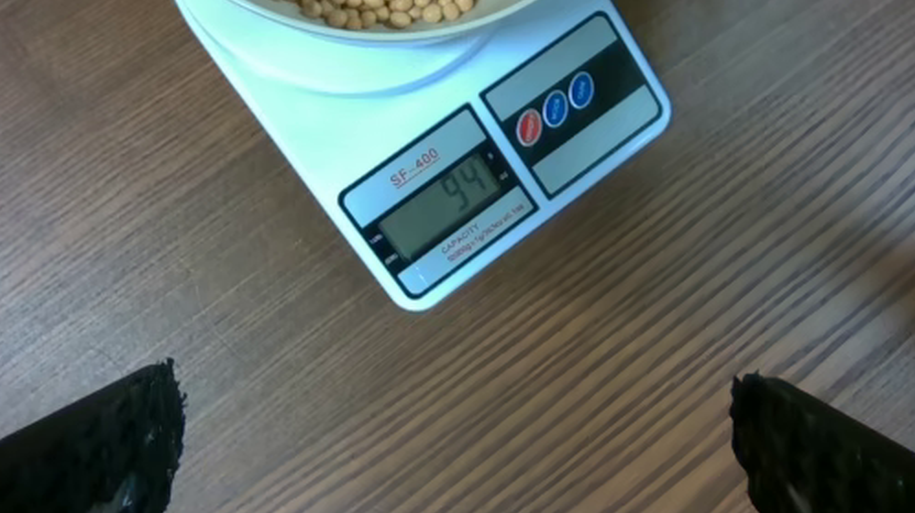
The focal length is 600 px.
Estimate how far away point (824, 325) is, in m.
0.292
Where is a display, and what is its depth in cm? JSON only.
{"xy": [464, 187], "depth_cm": 25.1}
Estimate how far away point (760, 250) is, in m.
0.288
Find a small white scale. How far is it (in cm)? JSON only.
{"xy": [497, 116], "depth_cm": 25.2}
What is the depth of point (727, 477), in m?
0.283
